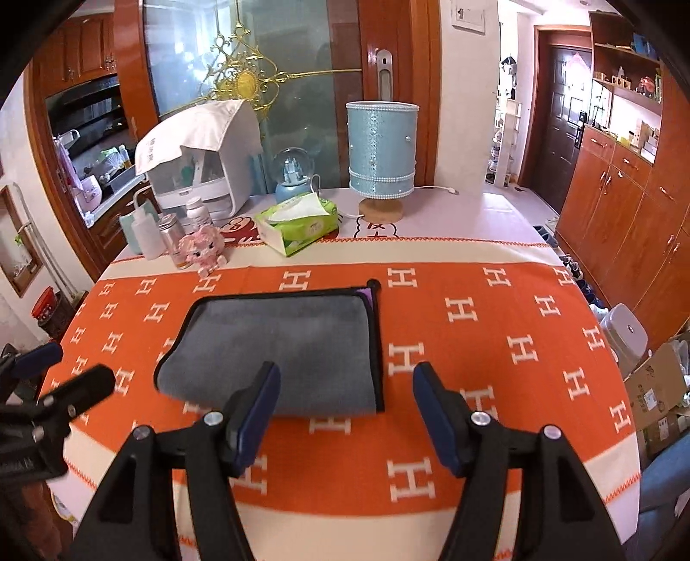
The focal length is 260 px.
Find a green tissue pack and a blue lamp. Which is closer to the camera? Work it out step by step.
Green tissue pack: pixel (302, 219), depth ≈ 44.7 cm
Blue lamp: pixel (382, 129), depth ≈ 39.2 cm
Compare the depths: 39.2 < 44.7
Closer to the camera: blue lamp
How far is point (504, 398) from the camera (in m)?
0.266
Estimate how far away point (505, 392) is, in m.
0.273
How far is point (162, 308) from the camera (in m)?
0.405
